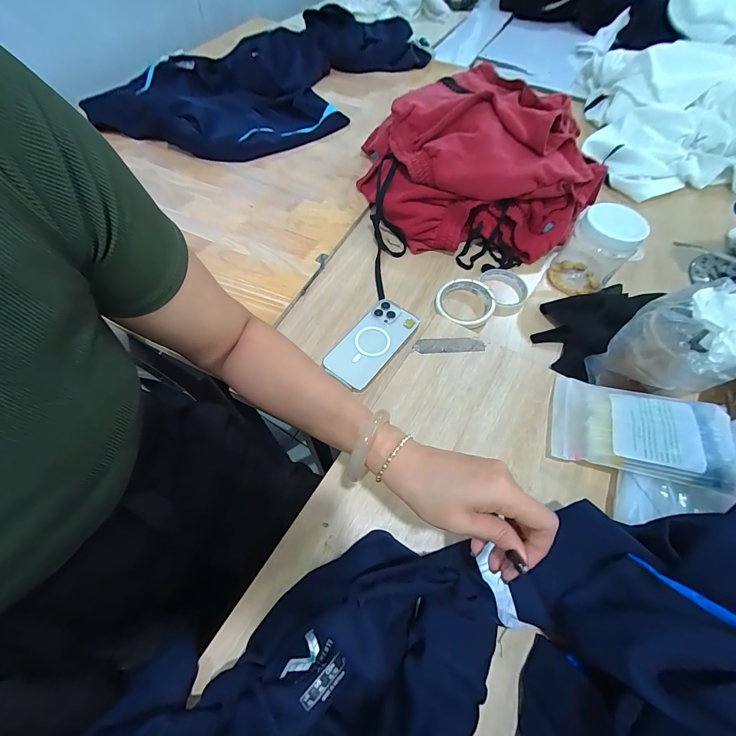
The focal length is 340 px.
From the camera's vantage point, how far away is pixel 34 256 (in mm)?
164

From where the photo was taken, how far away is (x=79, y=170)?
0.568 ft

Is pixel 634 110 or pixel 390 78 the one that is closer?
pixel 634 110

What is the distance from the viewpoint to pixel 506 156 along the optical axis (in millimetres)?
553

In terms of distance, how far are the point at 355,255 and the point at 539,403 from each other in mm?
400

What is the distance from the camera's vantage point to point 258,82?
0.882 metres

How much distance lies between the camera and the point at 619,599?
0.893 ft

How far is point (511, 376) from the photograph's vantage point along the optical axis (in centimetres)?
46.2

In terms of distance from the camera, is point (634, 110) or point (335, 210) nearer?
point (335, 210)

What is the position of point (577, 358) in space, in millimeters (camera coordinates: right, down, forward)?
(324, -14, 520)

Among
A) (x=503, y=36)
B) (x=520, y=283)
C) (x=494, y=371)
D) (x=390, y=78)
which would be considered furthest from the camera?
(x=503, y=36)

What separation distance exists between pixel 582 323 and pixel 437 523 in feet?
1.510

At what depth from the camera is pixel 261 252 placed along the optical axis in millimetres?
606

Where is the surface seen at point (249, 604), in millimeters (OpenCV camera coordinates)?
(-115, 230, 327)

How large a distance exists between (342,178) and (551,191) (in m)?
0.416

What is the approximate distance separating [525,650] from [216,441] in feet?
1.306

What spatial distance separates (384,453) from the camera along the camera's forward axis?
0.891 feet

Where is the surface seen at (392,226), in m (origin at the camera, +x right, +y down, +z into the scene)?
(0.047, -0.269, 0.641)

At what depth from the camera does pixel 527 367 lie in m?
0.476

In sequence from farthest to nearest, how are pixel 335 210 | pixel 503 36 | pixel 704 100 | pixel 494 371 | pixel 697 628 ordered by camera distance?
pixel 503 36 → pixel 704 100 → pixel 335 210 → pixel 494 371 → pixel 697 628

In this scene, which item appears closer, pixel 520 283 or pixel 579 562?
pixel 579 562

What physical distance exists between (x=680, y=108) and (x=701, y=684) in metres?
1.104

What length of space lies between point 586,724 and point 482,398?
29.8 centimetres
